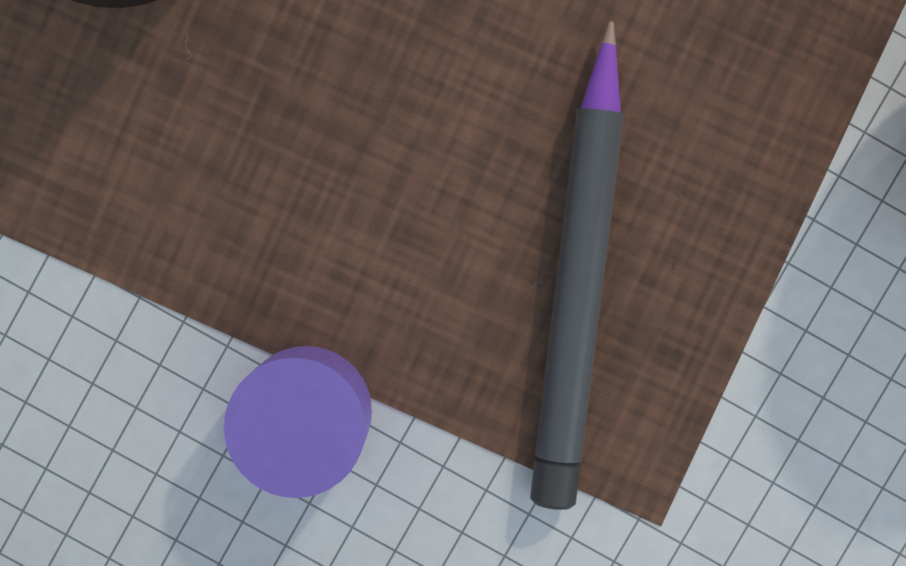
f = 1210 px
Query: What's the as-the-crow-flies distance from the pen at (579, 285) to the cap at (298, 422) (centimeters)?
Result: 6.9 cm
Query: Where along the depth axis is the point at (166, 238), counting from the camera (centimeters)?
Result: 28.1 cm
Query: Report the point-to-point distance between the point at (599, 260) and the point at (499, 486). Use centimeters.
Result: 5.9 cm
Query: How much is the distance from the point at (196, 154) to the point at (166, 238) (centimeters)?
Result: 2.1 cm
